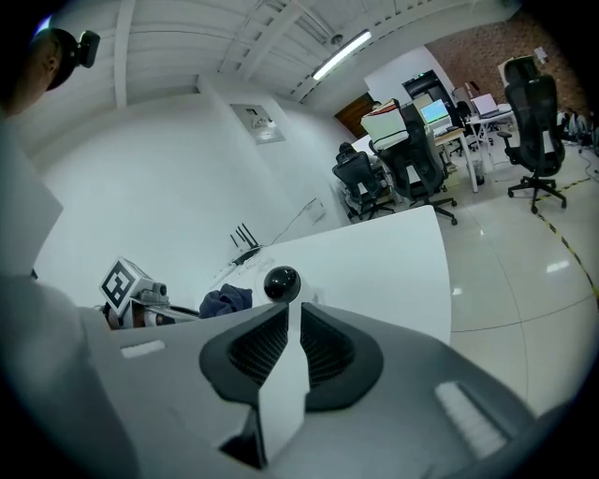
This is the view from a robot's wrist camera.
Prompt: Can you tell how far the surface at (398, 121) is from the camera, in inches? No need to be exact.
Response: Roughly 29 in from the viewpoint.

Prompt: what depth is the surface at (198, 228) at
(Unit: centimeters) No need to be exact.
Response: The surface at (198, 228) sits about 94 cm away.

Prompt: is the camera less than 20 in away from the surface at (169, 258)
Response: nope

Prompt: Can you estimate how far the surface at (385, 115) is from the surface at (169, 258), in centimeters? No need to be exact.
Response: Just about 186 cm.

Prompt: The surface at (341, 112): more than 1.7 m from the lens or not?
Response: yep

